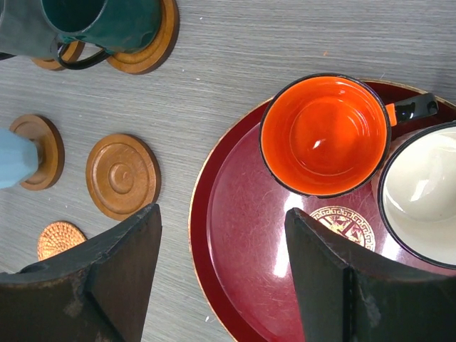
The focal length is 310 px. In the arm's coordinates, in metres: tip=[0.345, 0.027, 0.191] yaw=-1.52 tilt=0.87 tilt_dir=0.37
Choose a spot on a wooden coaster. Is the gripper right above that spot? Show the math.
Wooden coaster: at (122, 167)
Going straight down, the gripper lands at: (286, 182)
Offset right in the image ≈ -0.205 m
Offset up in the image ≈ 0.014 m
Image right, in the arm's axes = (cos(yaw), sin(yaw)) = (cos(-1.52), sin(-1.52)) = (0.051, -0.999)
Image up, in the arm's axes = (-sin(yaw), cos(yaw)) = (0.999, 0.051)
Move = offset right × image right + offset up × image up = -0.205 × (0.051, -0.999) + 0.014 × (0.999, 0.051) = (0.004, 0.206) m
New position = tip + move = (0.345, 0.027) + (0.004, 0.206) = (0.349, 0.233) m
Length of the move = √(0.004² + 0.206²) = 0.206 m
Lined up (within 0.02 m)? 0.206 ≥ 0.02, so no
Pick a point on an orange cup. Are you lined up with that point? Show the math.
Orange cup: at (327, 120)
Going straight down, the gripper lands at: (286, 182)
Offset right in the image ≈ 0.040 m
Offset up in the image ≈ 0.060 m
Image right, in the arm's axes = (cos(yaw), sin(yaw)) = (cos(-1.52), sin(-1.52)) = (0.051, -0.999)
Image up, in the arm's axes = (-sin(yaw), cos(yaw)) = (0.999, 0.051)
Move = offset right × image right + offset up × image up = 0.040 × (0.051, -0.999) + 0.060 × (0.999, 0.051) = (0.062, -0.037) m
New position = tip + move = (0.345, 0.027) + (0.062, -0.037) = (0.407, -0.010) m
Length of the move = √(0.062² + (-0.037)²) = 0.072 m
Lined up (within 0.02 m)? 0.072 ≥ 0.02, so no
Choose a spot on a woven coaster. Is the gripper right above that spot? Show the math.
Woven coaster: at (61, 236)
Going straight down, the gripper lands at: (286, 182)
Offset right in the image ≈ -0.322 m
Offset up in the image ≈ -0.087 m
Image right, in the arm's axes = (cos(yaw), sin(yaw)) = (cos(-1.52), sin(-1.52)) = (0.051, -0.999)
Image up, in the arm's axes = (-sin(yaw), cos(yaw)) = (0.999, 0.051)
Move = offset right × image right + offset up × image up = -0.322 × (0.051, -0.999) + (-0.087) × (0.999, 0.051) = (-0.103, 0.317) m
New position = tip + move = (0.345, 0.027) + (-0.103, 0.317) = (0.242, 0.344) m
Length of the move = √((-0.103)² + 0.317²) = 0.333 m
Lined up (within 0.02 m)? 0.333 ≥ 0.02, so no
